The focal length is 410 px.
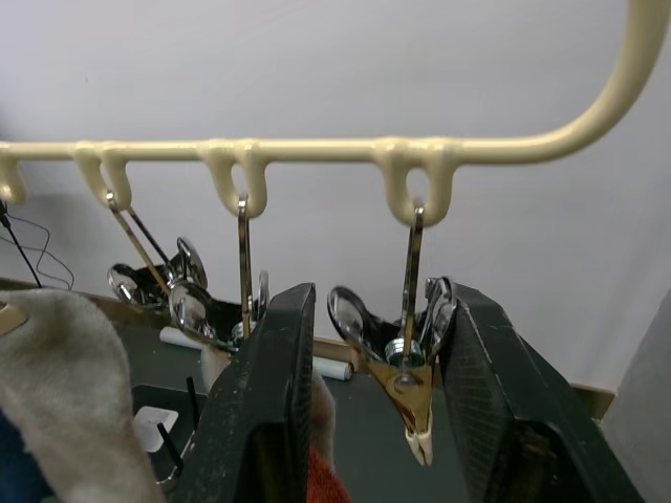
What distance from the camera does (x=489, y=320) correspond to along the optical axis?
0.077 m

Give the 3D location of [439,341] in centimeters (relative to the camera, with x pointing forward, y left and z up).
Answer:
(8.8, -2.2, -2.0)

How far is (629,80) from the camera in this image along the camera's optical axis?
0.238ft

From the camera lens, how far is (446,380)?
9.0cm

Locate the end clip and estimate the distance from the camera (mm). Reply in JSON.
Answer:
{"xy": [410, 381], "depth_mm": 98}

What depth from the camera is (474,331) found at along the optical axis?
0.076 metres

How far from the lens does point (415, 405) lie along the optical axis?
4.19 inches

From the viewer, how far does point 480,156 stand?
0.087m

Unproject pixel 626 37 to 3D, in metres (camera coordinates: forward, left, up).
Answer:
(0.071, -0.051, 0.038)

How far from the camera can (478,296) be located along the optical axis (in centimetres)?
8.5

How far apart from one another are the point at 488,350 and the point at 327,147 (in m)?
0.057

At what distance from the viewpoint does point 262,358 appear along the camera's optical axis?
7.0 cm

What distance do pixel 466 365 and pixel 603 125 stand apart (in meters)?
0.053
